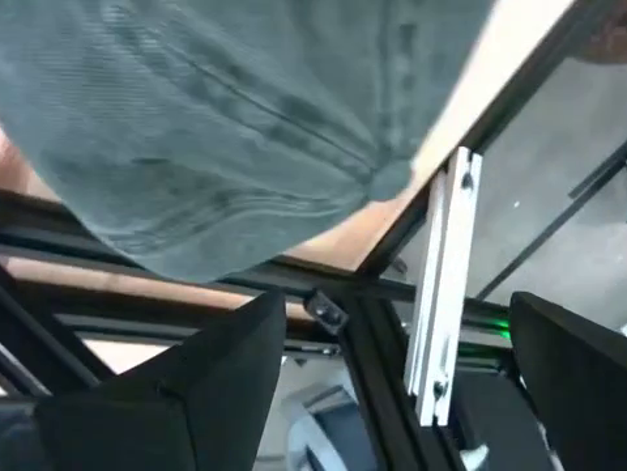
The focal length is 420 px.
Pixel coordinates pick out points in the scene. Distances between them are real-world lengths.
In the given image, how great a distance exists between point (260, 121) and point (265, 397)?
0.199ft

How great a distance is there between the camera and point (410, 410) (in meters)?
0.22

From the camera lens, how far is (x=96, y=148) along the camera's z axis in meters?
0.10

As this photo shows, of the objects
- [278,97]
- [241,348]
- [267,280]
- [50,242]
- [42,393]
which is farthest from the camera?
[267,280]

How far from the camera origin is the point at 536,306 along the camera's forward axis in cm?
8.5

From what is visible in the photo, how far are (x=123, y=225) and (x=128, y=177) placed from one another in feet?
0.05

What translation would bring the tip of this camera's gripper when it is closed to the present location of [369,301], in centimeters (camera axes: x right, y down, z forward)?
(1.5, 2.2, 16.2)

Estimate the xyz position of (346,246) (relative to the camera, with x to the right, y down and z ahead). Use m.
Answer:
(0.022, 0.007, 0.269)

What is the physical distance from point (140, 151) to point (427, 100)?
3.09 inches

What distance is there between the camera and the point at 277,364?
0.10m

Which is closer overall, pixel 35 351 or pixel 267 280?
pixel 35 351

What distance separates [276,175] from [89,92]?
4.3 centimetres

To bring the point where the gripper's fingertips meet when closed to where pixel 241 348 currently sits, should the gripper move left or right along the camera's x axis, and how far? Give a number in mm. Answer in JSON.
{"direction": "left", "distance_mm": 34}

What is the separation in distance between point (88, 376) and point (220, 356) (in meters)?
0.12

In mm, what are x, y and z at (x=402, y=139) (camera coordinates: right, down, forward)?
(27, -29, 124)

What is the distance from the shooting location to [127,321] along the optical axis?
0.752 feet

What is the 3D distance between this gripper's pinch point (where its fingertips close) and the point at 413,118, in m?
0.06

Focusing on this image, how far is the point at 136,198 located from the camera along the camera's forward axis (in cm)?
10.6

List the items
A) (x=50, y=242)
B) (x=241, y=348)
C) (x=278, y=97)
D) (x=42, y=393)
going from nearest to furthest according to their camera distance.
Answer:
(x=241, y=348) < (x=278, y=97) < (x=42, y=393) < (x=50, y=242)

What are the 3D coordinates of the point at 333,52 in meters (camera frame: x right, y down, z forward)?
(0.005, -0.042, 0.099)

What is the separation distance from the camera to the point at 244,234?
12.8 cm

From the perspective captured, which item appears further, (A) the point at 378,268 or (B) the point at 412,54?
(A) the point at 378,268

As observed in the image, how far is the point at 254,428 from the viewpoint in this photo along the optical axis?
3.32 inches

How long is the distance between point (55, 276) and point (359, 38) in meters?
0.18

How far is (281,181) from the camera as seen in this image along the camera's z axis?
112mm

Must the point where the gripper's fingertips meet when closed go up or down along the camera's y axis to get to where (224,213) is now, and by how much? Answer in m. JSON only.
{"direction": "up", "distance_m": 0.026}

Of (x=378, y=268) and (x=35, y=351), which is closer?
(x=35, y=351)
